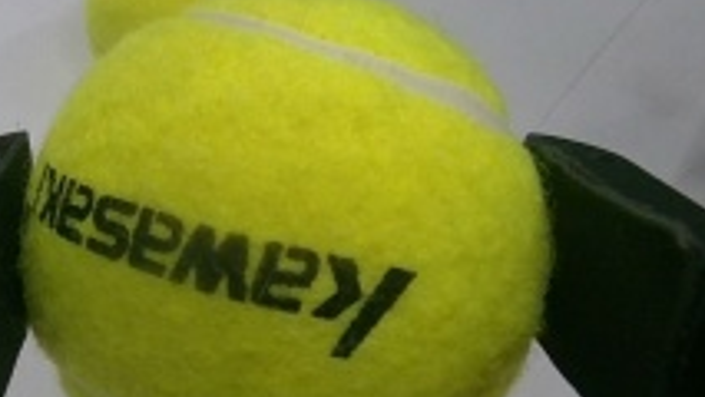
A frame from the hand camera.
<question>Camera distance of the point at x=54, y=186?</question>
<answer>87 millimetres</answer>
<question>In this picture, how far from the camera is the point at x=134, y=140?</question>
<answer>82 millimetres</answer>
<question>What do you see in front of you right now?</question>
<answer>I see a fuzzy yellow tennis ball with upside-down black Kawasaki lettering between two dark gripper fingers, with another yellow object partly visible behind it and a pale surface in the background.</answer>
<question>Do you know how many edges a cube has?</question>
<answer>Twelve edges</answer>
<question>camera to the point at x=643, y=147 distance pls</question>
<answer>355 millimetres</answer>
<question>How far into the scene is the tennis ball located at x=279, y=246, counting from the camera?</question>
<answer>79 millimetres</answer>
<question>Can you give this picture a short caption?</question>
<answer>Branded tennis ball between gripper fingers</answer>
